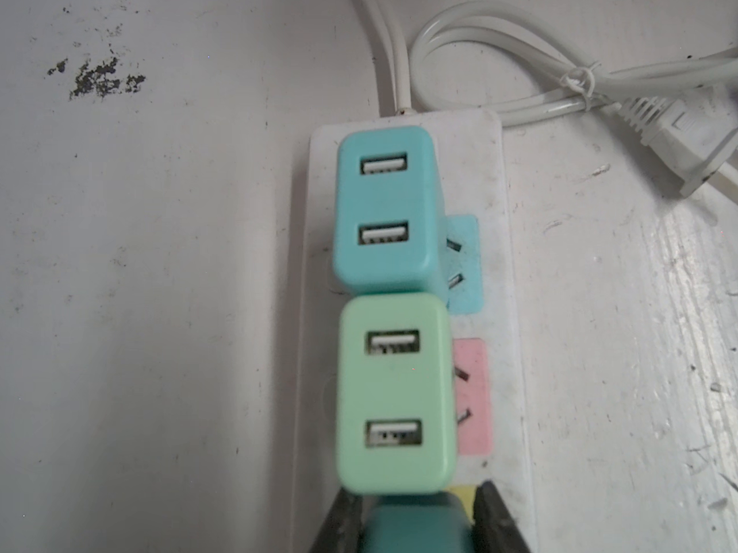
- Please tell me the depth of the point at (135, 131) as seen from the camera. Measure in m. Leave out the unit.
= 0.229
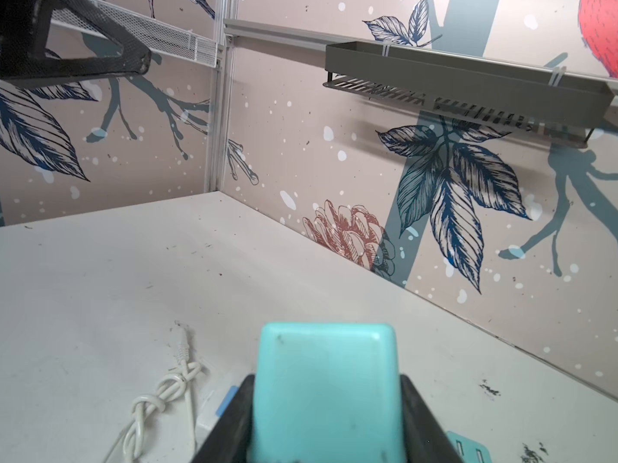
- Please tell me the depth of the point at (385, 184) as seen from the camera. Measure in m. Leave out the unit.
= 0.643
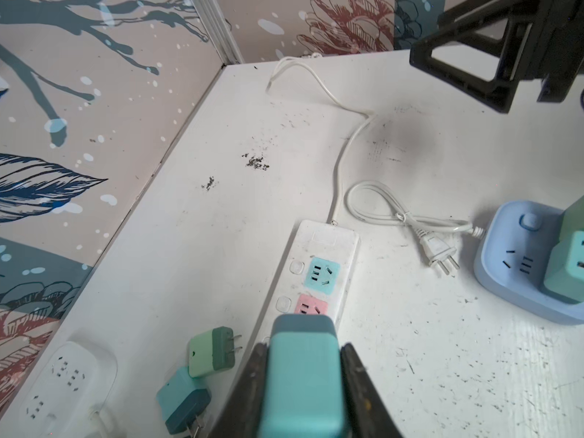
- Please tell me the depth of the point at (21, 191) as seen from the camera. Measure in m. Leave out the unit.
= 0.384
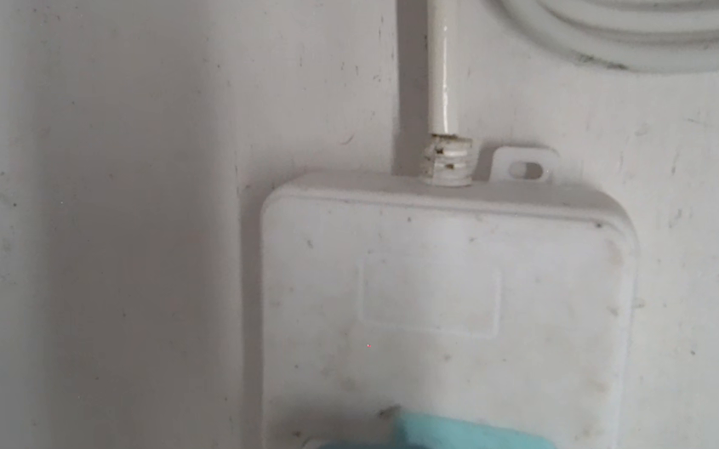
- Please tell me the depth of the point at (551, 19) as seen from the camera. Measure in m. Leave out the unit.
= 0.125
